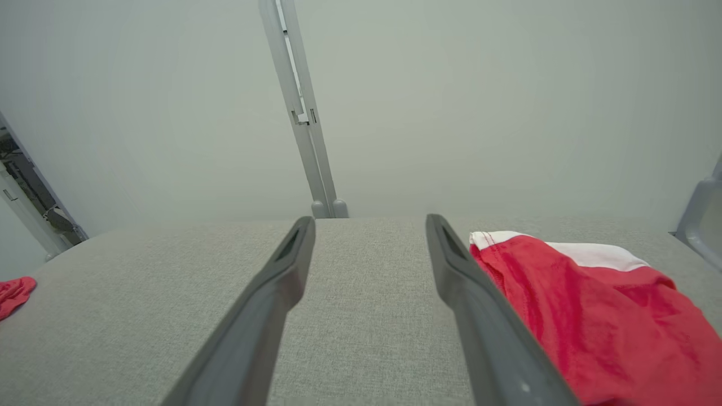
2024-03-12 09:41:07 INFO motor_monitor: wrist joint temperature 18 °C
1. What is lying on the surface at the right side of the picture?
It is a crumpled piece of red fabric with a white band along one edge.
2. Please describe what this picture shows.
A gripper with two grey fingers reaches over a grey surface with red and white fabric on the right, a bit of red fabric at the far left, and pale panels behind.
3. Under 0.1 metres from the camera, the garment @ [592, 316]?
no
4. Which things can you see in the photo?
I can see two gripper fingers, a grey surface, red fabric on the right and at the left edge, pale panels and a metal frame post.
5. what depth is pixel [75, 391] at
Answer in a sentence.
From the viewpoint of this photo, pixel [75, 391] is 0.255 metres away.
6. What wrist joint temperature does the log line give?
18 °C
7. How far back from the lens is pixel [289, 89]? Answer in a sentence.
The distance from the camera to pixel [289, 89] comes out to 0.699 metres.
